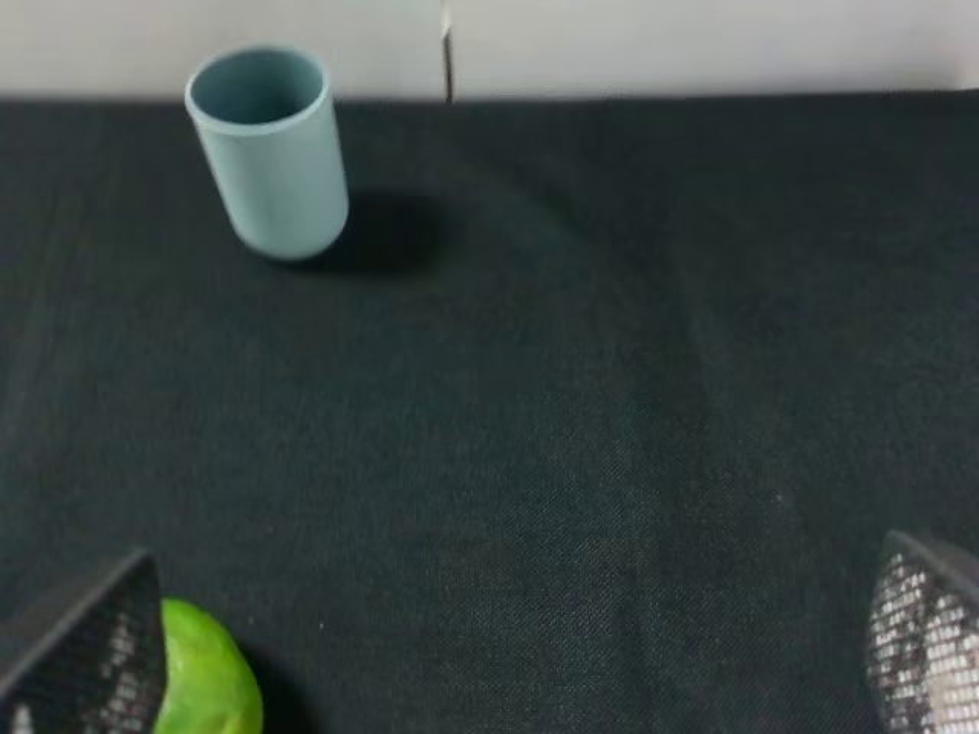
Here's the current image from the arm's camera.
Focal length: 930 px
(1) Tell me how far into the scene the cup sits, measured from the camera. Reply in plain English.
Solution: Around 20.4 inches.
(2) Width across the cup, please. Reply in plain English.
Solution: Best guess: 2.7 inches.
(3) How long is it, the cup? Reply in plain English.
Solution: It's 4.5 inches long.
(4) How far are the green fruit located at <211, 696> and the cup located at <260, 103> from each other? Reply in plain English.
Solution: ~12.6 inches
